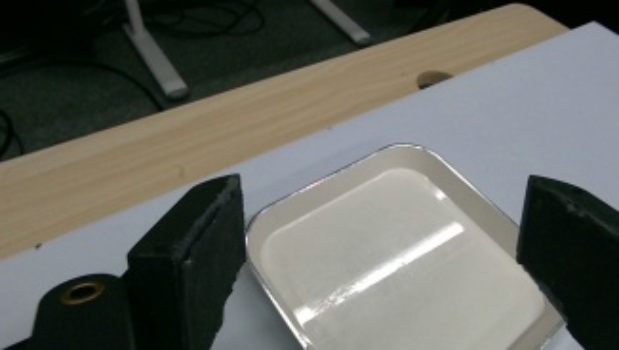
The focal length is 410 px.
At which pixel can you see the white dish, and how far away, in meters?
(400, 271), 0.250 meters

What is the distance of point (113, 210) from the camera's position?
0.955 feet

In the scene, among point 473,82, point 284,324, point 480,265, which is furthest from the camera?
point 473,82

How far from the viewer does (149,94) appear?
4.481 feet

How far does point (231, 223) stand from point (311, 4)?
1.80 m

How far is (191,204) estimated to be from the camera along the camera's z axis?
83 mm

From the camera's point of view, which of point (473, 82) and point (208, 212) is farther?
point (473, 82)

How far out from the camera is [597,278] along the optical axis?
71 millimetres

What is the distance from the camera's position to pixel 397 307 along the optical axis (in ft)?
0.77

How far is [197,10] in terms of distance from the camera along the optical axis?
1.65 metres

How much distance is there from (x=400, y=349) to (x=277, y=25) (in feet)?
5.11

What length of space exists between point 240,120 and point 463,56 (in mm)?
258

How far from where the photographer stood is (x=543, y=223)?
0.09 m

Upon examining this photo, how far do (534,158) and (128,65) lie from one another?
1419mm

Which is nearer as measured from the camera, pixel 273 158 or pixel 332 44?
pixel 273 158

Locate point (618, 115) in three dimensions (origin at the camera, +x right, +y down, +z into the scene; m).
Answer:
(0.289, -0.056, 0.361)

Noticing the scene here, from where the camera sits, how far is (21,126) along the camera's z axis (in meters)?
1.26

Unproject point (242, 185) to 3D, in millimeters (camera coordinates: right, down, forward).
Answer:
(-45, 7, 286)
